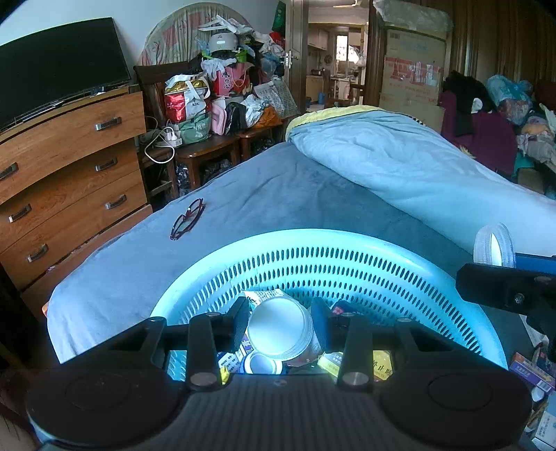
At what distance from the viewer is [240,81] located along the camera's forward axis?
61.28 inches

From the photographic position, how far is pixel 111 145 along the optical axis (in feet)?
2.62

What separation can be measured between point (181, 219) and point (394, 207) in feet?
1.78

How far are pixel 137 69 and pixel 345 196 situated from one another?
1381 mm

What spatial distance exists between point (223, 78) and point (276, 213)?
136.4 centimetres

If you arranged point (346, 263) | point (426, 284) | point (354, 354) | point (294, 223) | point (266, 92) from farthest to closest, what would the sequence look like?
1. point (266, 92)
2. point (294, 223)
3. point (346, 263)
4. point (426, 284)
5. point (354, 354)

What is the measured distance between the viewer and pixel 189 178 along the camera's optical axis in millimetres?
1325

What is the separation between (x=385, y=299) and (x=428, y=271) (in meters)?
0.08

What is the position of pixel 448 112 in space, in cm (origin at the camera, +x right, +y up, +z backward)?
(103.3, 80.8, -121.4)

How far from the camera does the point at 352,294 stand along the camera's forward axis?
36.4 cm

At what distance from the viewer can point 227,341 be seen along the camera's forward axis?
0.319 ft

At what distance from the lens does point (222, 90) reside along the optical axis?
4.852ft

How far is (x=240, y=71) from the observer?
4.923 feet

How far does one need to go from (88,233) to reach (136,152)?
0.43 metres

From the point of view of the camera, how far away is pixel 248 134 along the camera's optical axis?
1551 millimetres

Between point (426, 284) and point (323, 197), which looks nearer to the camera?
point (426, 284)

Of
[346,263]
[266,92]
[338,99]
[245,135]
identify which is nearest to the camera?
[346,263]

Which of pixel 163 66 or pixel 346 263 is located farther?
pixel 163 66

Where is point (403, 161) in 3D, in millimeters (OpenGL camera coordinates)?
(367, 244, -693)

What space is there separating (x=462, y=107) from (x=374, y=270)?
1551 mm

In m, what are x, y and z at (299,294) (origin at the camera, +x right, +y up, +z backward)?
(0.025, -0.074, -0.364)

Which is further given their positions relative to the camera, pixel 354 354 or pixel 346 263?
pixel 346 263

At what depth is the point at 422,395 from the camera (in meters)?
0.05
